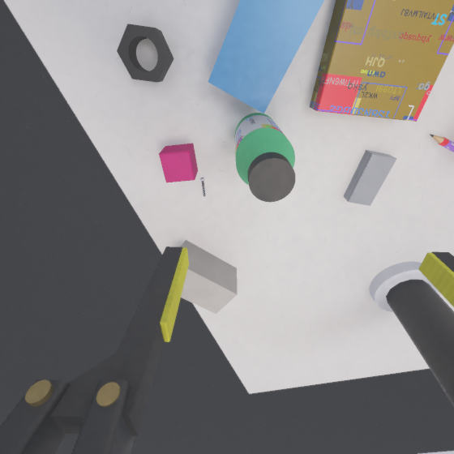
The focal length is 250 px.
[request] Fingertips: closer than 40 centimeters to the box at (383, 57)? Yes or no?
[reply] yes
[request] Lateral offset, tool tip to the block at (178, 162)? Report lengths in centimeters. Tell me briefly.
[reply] Just about 8.6 centimeters to the left.
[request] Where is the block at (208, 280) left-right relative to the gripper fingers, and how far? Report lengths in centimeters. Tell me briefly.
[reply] 5.9 centimeters to the left, roughly.
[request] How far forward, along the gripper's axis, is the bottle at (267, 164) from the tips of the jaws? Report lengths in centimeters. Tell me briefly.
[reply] The bottle at (267, 164): 6.9 centimeters.
